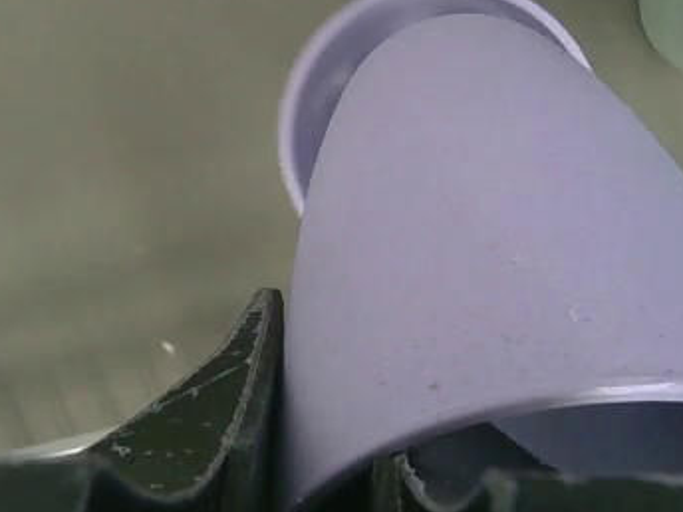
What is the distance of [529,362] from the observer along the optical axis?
79 mm

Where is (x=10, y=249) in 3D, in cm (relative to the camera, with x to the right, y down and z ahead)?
(-16.0, -0.4, 37.6)

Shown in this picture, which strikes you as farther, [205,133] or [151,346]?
[151,346]

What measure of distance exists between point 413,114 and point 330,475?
0.236ft

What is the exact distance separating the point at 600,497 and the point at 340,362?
5.9 cm

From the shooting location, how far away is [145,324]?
38.1cm

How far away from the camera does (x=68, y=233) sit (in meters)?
0.370

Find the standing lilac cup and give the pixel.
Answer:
(352, 86)

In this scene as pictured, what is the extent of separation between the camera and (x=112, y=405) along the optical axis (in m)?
0.398

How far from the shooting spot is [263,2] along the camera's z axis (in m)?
0.325

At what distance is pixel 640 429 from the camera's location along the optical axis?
0.405 ft

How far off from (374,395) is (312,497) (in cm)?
1.3

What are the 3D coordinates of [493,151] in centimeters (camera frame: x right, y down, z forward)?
(2.2, -1.5, 11.0)

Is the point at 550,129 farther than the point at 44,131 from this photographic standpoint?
No

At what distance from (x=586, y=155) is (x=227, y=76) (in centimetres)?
25.3

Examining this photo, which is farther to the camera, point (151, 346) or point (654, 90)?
point (151, 346)

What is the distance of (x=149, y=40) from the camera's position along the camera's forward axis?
0.335 m

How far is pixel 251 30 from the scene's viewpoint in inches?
12.95
